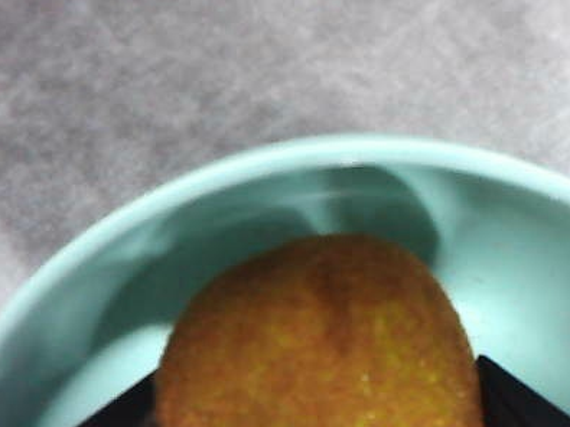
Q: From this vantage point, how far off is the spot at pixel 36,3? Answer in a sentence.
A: The camera is separated from the spot at pixel 36,3 by 12.9 centimeters.
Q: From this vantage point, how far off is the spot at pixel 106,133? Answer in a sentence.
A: The camera is separated from the spot at pixel 106,133 by 13.7 centimeters.
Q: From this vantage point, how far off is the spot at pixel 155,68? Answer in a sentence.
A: The camera is separated from the spot at pixel 155,68 by 13.2 centimeters.
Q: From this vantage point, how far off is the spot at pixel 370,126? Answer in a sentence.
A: The camera is separated from the spot at pixel 370,126 by 13.4 centimeters.
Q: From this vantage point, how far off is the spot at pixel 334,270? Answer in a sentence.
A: The camera is separated from the spot at pixel 334,270 by 9.7 centimeters.
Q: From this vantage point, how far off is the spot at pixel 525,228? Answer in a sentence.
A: The camera is separated from the spot at pixel 525,228 by 13.0 centimeters.
